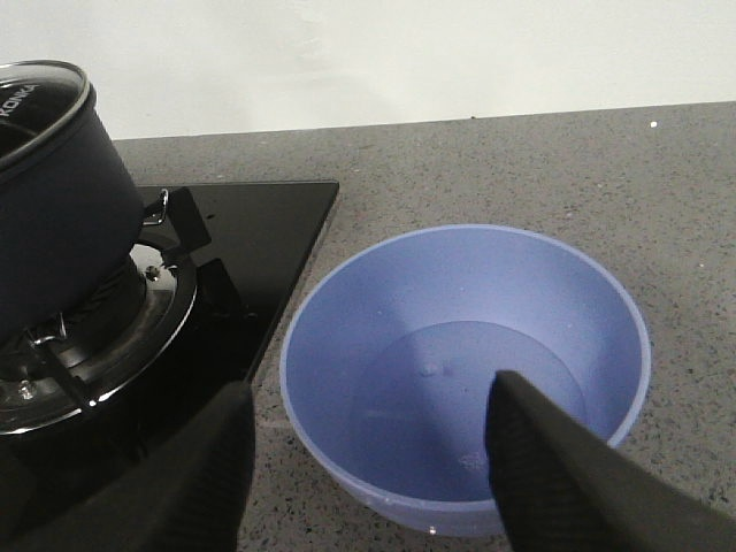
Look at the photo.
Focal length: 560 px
What depth would a depth sensor at the camera report for pixel column 128, row 488? 7.5 cm
Judge whether pixel column 537, row 344 lies more than 20 cm away from the camera. yep
Can you tell me whether pixel column 240, row 109 or pixel column 165, row 344 is closer to the camera? pixel column 165, row 344
Looking from the camera, how much further away is pixel column 162, row 78 than pixel column 467, row 382? 27.1 cm
